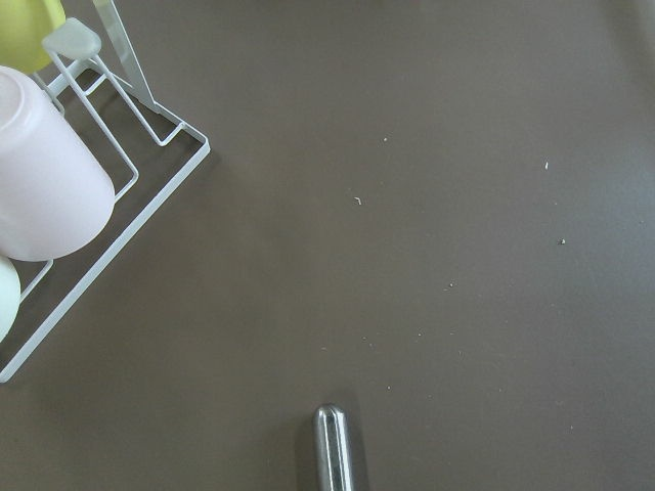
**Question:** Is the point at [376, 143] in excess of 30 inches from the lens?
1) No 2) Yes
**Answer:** 1)

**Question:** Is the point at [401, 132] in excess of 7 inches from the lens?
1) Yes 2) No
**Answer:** 1)

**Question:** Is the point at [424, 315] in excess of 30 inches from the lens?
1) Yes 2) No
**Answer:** 2)

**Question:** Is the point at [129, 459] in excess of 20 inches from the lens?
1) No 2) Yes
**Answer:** 1)

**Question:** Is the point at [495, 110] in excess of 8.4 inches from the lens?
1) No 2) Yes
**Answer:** 2)

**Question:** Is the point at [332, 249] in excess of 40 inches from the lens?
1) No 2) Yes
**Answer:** 1)

